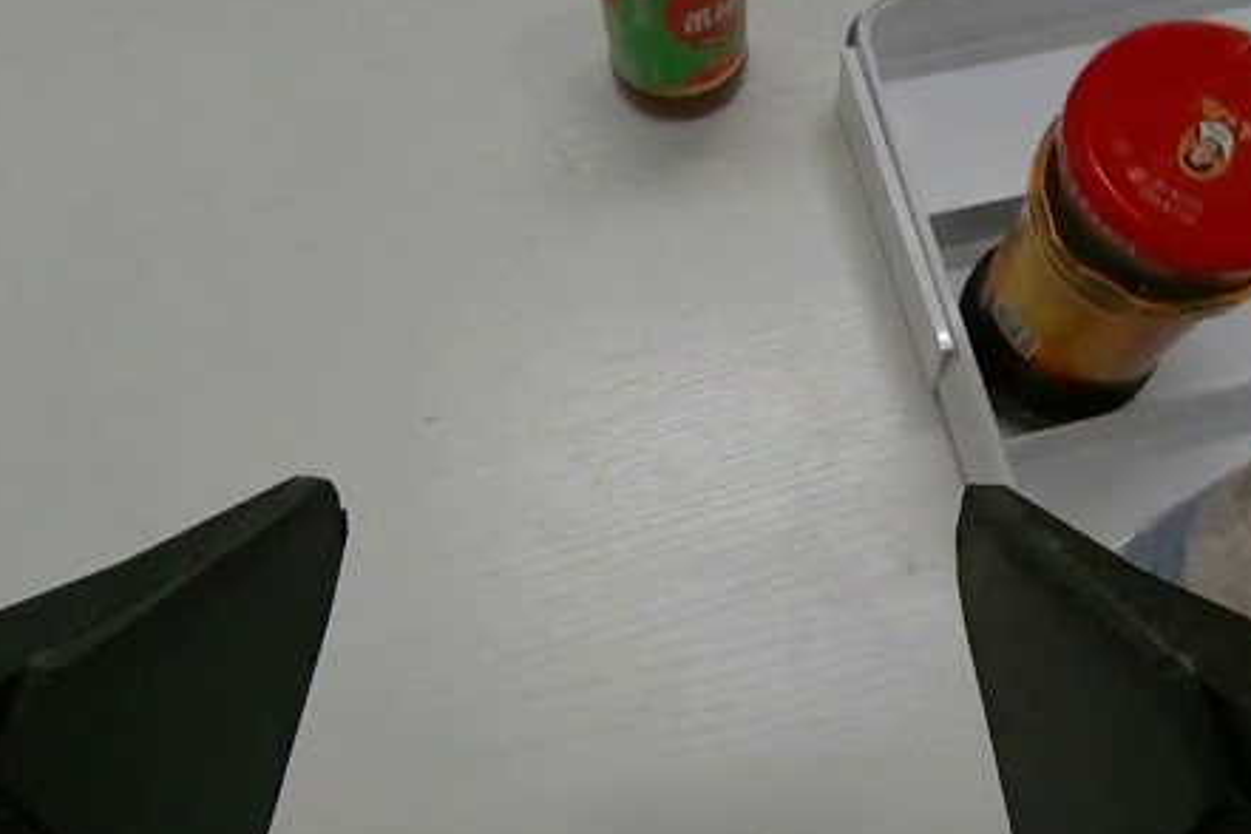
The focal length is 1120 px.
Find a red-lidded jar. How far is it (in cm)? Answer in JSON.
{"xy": [1192, 165], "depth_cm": 25.1}
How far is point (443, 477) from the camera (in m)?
0.38
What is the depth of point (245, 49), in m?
0.45
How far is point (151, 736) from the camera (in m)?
0.10
